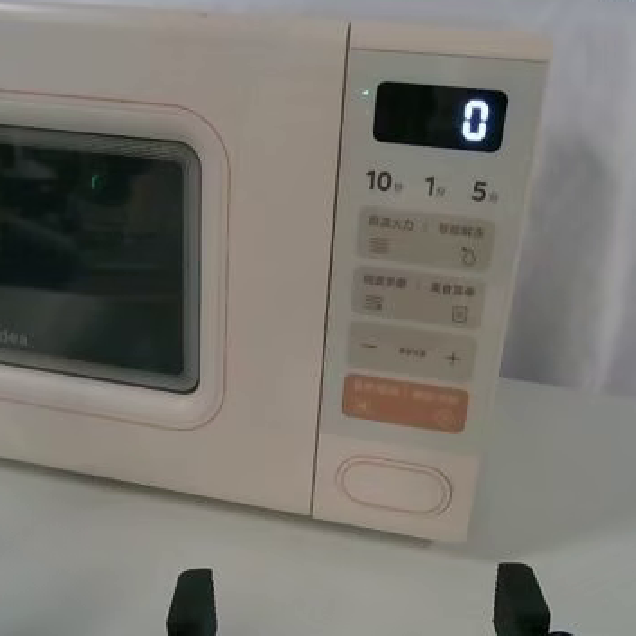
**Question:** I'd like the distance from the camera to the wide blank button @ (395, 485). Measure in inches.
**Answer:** about 14.1 in

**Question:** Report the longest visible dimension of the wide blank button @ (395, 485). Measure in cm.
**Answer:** about 5.8 cm

